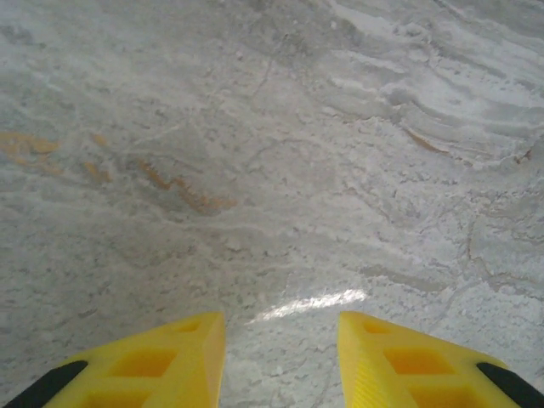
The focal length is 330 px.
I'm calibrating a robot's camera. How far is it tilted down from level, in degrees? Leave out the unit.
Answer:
70
